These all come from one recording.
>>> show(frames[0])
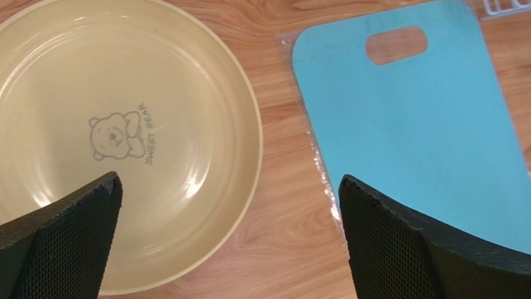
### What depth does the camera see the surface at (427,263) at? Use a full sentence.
The range from the camera to the surface at (427,263) is 86 mm.

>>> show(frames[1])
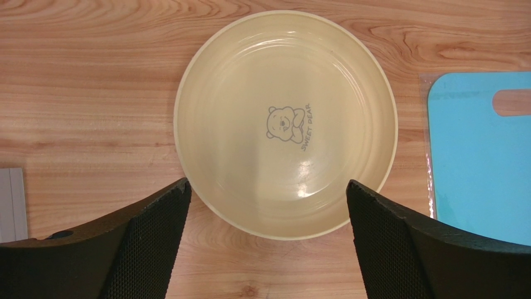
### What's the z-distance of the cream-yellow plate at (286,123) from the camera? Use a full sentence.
The cream-yellow plate at (286,123) appears at a camera distance of 259 mm.

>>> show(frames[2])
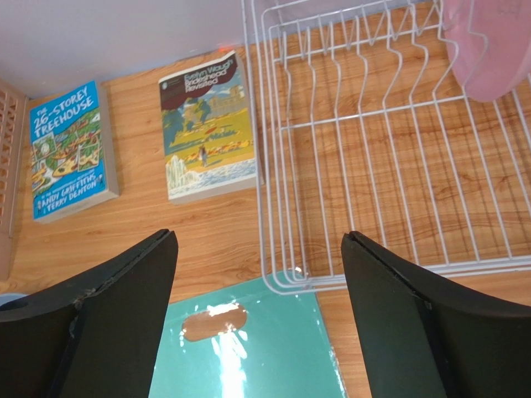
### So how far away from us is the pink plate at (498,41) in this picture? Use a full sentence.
Looking through the camera, the pink plate at (498,41) is about 358 mm away.

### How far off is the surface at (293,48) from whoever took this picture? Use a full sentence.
Seen from the camera, the surface at (293,48) lies at a depth of 521 mm.

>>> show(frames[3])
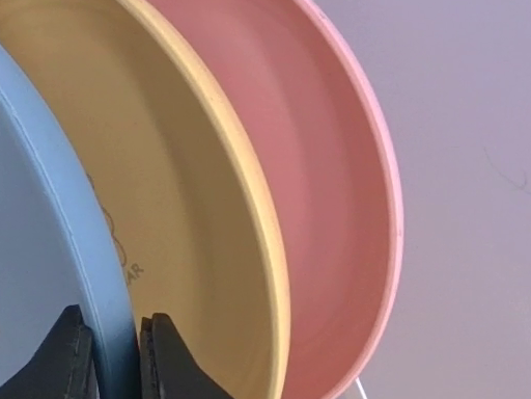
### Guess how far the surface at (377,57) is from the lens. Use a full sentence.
Seen from the camera, the surface at (377,57) lies at a depth of 363 mm.

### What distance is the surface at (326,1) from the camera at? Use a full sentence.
From the viewpoint of this photo, the surface at (326,1) is 371 mm away.

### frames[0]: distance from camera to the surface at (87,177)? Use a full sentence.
The camera is separated from the surface at (87,177) by 254 mm.

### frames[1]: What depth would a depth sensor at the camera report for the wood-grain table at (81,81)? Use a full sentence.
The camera depth at the wood-grain table at (81,81) is 229 mm.

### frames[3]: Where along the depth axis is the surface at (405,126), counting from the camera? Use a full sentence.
The surface at (405,126) has a depth from the camera of 363 mm.

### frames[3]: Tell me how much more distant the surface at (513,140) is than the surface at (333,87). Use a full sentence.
Taking the surface at (333,87) as the reference, the surface at (513,140) is farther away by 132 mm.

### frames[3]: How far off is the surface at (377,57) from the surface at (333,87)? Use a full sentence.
The estimated distance from the surface at (377,57) to the surface at (333,87) is 166 mm.

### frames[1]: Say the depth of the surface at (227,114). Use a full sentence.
The depth of the surface at (227,114) is 248 mm.

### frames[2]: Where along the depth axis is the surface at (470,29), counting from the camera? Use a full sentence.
The estimated depth of the surface at (470,29) from the camera is 407 mm.

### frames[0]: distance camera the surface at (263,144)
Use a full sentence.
From the lens, the surface at (263,144) is about 316 mm away.

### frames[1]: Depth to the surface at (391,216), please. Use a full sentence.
The distance from the camera to the surface at (391,216) is 93 mm.

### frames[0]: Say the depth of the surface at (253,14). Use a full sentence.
The surface at (253,14) appears at a camera distance of 324 mm.

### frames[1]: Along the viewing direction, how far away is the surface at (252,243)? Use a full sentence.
From the look of it, the surface at (252,243) is 250 mm from the camera.

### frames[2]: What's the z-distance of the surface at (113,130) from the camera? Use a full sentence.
The surface at (113,130) has a depth from the camera of 547 mm.

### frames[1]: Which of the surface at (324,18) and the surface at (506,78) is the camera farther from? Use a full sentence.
Between the surface at (324,18) and the surface at (506,78), the greater distance from the camera belongs to the surface at (506,78).

